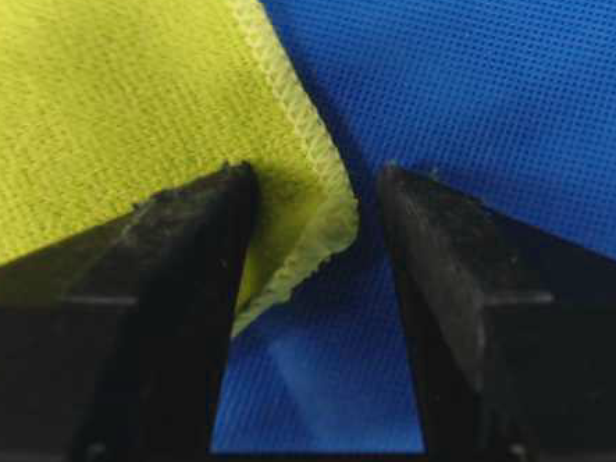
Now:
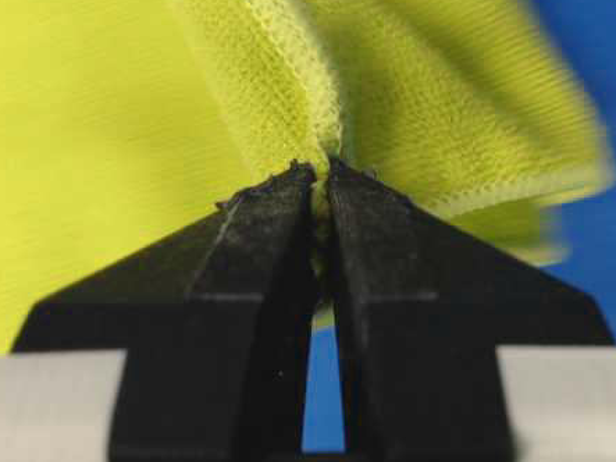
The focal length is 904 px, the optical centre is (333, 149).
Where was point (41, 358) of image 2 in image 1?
on the gripper
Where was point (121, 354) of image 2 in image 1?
on the gripper
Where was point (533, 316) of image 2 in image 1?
on the gripper
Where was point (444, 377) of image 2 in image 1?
on the gripper
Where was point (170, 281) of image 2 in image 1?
on the gripper
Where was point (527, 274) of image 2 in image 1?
on the gripper
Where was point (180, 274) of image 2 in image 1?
on the gripper
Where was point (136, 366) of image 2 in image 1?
on the gripper
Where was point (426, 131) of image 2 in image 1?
out of view
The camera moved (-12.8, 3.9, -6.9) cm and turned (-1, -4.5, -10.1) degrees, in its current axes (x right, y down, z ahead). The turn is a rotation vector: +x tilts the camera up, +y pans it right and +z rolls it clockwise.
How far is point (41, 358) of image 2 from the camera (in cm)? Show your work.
In image 1: it moves with the camera, so can't triangulate
Depth by eye ≈ 7.8 cm
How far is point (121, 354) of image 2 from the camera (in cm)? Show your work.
In image 1: it moves with the camera, so can't triangulate
Depth by eye ≈ 7.8 cm
